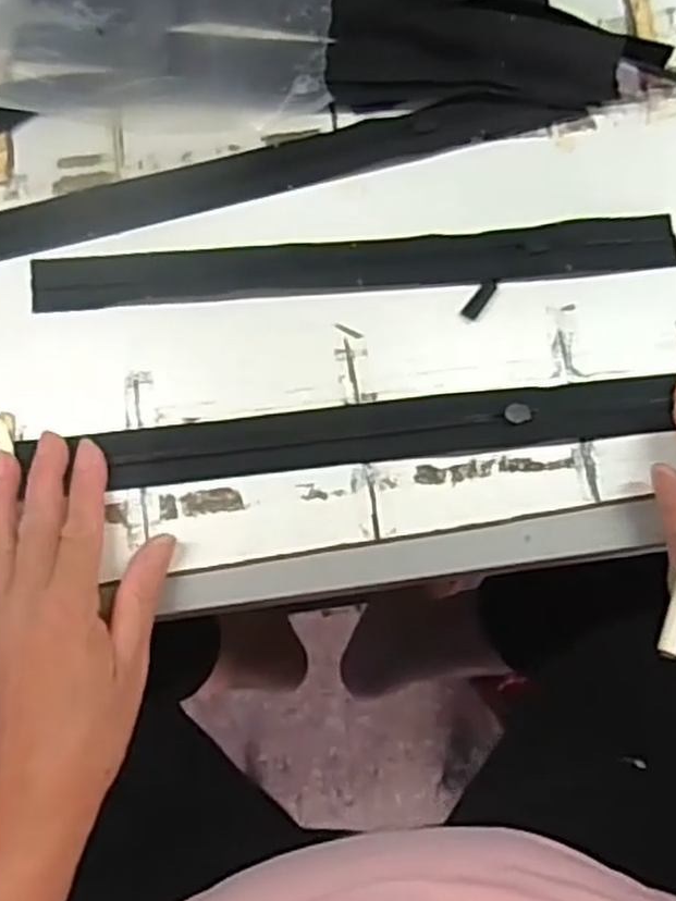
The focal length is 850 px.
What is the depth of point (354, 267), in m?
0.462
